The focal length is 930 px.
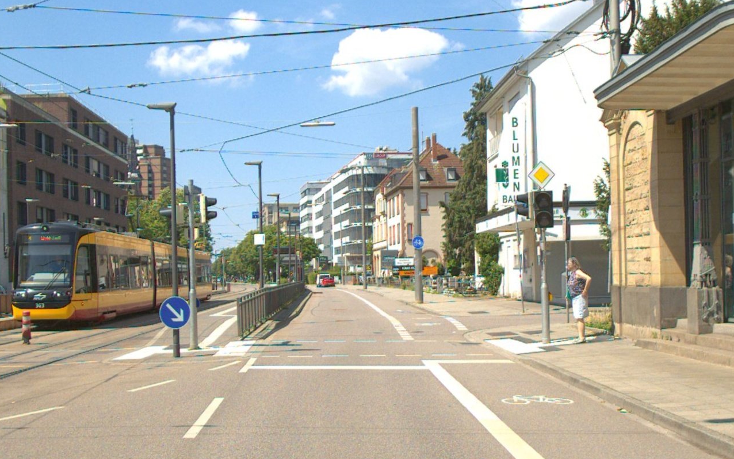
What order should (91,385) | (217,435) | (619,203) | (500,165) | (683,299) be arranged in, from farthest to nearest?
(500,165) → (619,203) → (683,299) → (91,385) → (217,435)

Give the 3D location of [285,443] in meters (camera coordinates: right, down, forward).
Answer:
(-0.77, 1.92, 8.67)

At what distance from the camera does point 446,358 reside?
17.5 m

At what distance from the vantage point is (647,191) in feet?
59.0

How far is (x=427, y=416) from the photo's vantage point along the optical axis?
10.4m

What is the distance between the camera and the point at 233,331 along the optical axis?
24.6m

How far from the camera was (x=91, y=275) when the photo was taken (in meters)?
31.5

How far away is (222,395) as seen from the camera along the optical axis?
1219 centimetres

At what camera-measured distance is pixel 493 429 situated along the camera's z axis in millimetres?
9547

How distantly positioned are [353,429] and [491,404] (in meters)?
2.55

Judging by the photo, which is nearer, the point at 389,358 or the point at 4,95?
the point at 389,358

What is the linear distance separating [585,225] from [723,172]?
17.3 metres

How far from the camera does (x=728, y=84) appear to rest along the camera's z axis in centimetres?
1474

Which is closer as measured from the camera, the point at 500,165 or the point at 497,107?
the point at 500,165

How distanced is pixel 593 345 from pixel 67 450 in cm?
1252

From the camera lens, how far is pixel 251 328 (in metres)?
23.8

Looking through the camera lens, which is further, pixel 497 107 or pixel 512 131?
pixel 497 107

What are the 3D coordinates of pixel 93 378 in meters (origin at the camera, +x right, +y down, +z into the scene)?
(-4.39, 2.28, 14.77)

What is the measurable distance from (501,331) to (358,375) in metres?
10.3

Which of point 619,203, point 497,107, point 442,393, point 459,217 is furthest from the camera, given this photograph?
point 459,217

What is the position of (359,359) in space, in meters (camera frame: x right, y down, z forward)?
(-0.14, 2.31, 17.22)

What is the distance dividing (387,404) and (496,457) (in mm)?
3509

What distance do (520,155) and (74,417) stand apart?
3331cm
